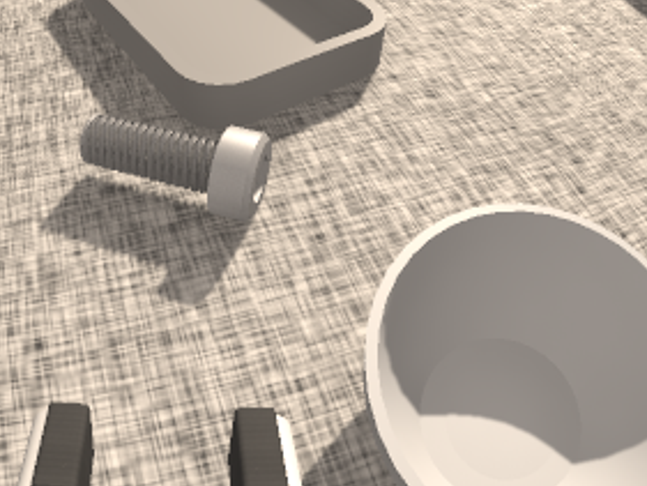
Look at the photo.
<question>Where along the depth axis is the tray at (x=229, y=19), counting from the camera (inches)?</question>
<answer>About 11.1 inches.</answer>
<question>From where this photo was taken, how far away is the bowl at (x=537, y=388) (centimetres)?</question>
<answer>Roughly 17.5 centimetres from the viewpoint.</answer>
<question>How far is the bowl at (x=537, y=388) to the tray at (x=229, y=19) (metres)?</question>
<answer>approx 0.221 metres</answer>
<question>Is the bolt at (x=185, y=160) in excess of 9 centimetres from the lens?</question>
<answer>Yes.</answer>
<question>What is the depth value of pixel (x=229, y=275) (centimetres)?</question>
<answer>That's 19.2 centimetres.</answer>
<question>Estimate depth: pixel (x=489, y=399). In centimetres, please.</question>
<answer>Roughly 17.2 centimetres.</answer>
